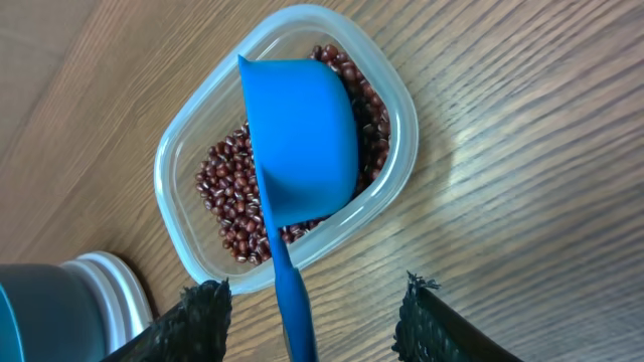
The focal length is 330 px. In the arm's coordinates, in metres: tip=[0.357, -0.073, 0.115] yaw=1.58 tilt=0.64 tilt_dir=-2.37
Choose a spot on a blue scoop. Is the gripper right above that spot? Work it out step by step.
Blue scoop: pixel (298, 105)
Where the gripper would land: (410, 239)
Offset right in the picture ≈ -0.029 m
Offset up in the picture ≈ 0.068 m
Picture right, in the arm's axes = (cos(yaw), sin(yaw)) = (cos(1.58), sin(1.58)) = (-0.009, 1.000)
Picture up, in the arm's axes = (-sin(yaw), cos(yaw)) = (-1.000, -0.009)
Move = offset right * picture right + offset up * picture up = -0.029 * (-0.009, 1.000) + 0.068 * (-1.000, -0.009) = (-0.068, -0.030) m
Goal = tip + move = (0.357, -0.073) + (-0.068, -0.030) = (0.289, -0.103) m
Length of the move = sqrt((-0.068)^2 + (-0.030)^2) = 0.074 m
Lined up (within 0.02 m)? 0.074 >= 0.02, so no
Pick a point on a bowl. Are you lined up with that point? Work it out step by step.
Bowl: pixel (305, 25)
Where the gripper would land: (410, 239)
Offset right in the picture ≈ -0.039 m
Offset up in the picture ≈ 0.114 m
Picture right, in the arm's axes = (cos(yaw), sin(yaw)) = (cos(1.58), sin(1.58)) = (-0.009, 1.000)
Picture up, in the arm's axes = (-sin(yaw), cos(yaw)) = (-1.000, -0.009)
Move = offset right * picture right + offset up * picture up = -0.039 * (-0.009, 1.000) + 0.114 * (-1.000, -0.009) = (-0.114, -0.040) m
Goal = tip + move = (0.357, -0.073) + (-0.114, -0.040) = (0.243, -0.113) m
Length of the move = sqrt((-0.114)^2 + (-0.040)^2) = 0.121 m
Lined up (within 0.02 m)? 0.121 >= 0.02, so no
